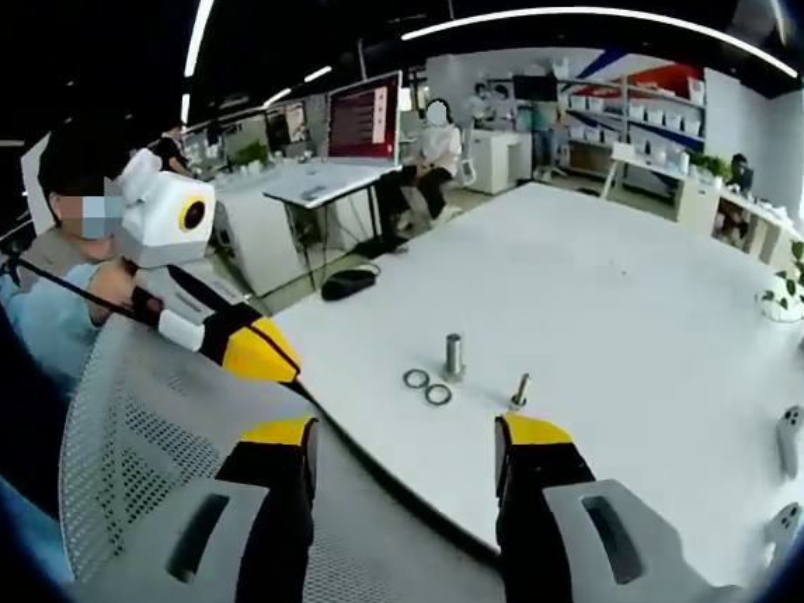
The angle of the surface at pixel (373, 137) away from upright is 12 degrees.
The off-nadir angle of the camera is 54 degrees.
